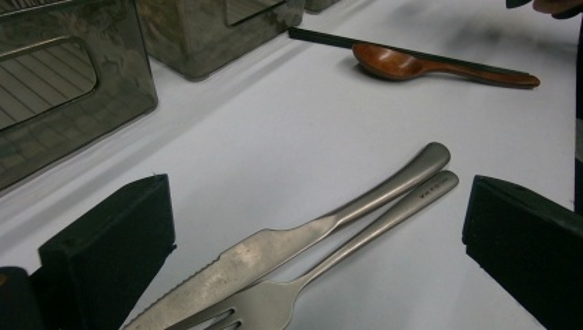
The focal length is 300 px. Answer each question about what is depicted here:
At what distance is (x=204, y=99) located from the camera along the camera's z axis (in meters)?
0.216

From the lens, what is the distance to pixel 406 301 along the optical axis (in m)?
0.141

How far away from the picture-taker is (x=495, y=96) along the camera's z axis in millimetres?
262

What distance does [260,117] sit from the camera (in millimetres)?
211

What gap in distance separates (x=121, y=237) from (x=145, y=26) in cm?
21.0

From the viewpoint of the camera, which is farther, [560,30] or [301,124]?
[560,30]

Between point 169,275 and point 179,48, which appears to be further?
point 179,48

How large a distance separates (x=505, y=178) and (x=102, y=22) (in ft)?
0.852

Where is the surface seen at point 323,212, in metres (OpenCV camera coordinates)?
(0.018, 0.026, 0.168)

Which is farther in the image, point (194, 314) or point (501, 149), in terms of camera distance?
point (501, 149)

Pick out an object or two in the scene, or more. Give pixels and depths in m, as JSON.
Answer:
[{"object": "steel knife", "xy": [289, 241], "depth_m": 0.153}, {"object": "brown wooden spoon", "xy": [413, 65], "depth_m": 0.257}]

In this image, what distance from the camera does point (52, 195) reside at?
0.155 meters

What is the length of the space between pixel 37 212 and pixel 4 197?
0.067 ft

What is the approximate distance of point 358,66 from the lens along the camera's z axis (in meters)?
0.267

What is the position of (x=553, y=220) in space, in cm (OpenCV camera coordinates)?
(5.5, 1.2, 6.2)

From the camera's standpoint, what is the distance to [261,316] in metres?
0.130

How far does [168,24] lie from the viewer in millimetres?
206

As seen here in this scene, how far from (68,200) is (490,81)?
0.339 metres
